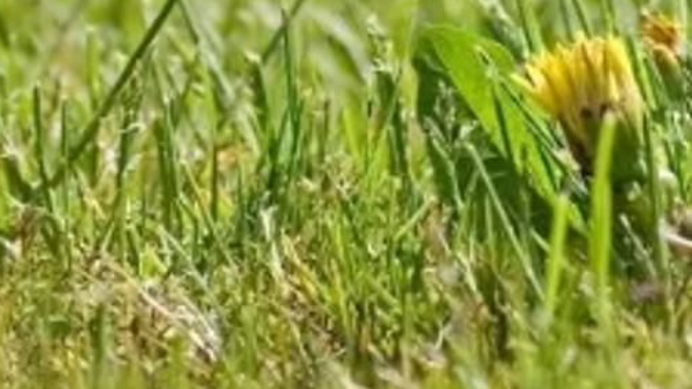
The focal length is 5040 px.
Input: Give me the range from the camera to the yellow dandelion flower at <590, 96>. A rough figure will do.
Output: Approximately 755 mm
